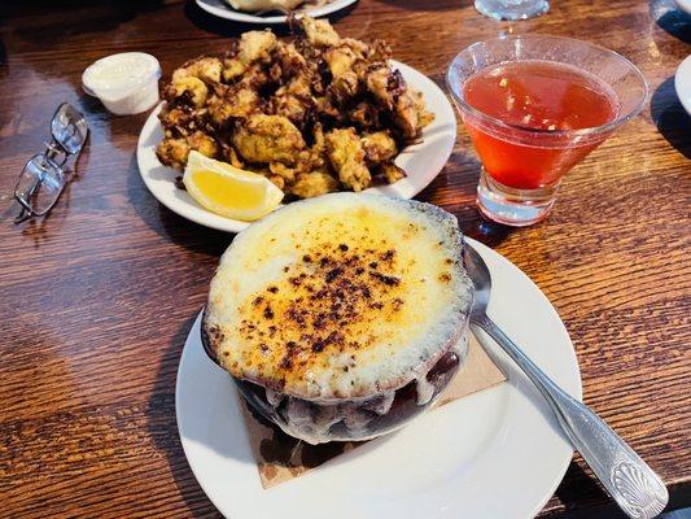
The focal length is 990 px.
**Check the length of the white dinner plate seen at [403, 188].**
8.2 inches.

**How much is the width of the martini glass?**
4.9 inches.

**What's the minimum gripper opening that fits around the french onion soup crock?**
4.7 inches.

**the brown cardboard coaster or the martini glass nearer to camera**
The brown cardboard coaster.

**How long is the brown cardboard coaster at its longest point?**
5.1 inches.

